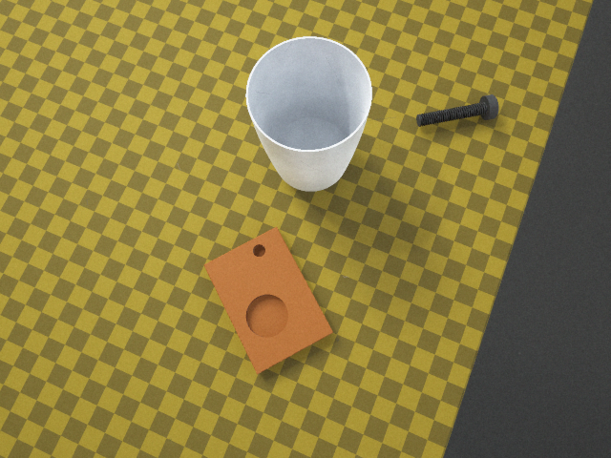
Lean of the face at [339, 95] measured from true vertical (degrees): 4°
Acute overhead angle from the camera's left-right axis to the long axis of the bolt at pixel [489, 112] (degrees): 11°
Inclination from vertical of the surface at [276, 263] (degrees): 90°
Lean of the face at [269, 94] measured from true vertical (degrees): 4°
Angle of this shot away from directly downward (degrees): 12°
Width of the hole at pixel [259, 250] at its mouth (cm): 0.9 cm
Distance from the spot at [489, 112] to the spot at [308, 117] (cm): 14.0 cm
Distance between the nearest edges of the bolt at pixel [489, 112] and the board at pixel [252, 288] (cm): 13.7 cm
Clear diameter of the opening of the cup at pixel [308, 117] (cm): 7.1 cm
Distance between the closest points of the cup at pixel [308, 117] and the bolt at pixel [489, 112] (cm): 5.7 cm
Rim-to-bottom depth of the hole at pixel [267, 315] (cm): 0.6 cm
